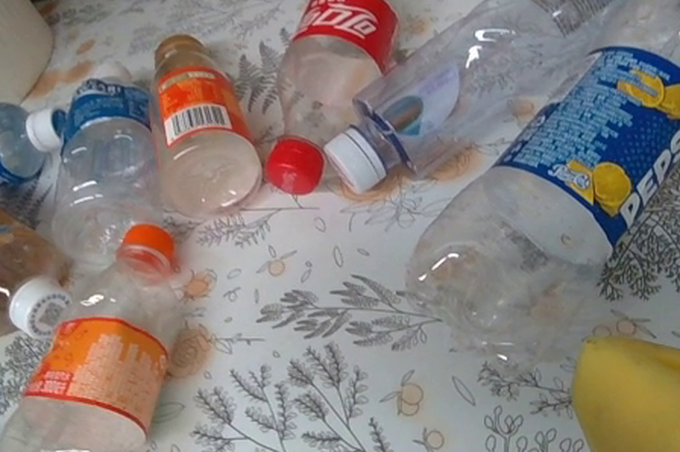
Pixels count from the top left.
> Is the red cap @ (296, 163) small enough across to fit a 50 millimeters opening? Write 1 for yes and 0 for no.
1
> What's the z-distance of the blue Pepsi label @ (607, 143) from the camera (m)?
~0.228 meters
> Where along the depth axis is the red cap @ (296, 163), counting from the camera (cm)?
~31.0 centimeters
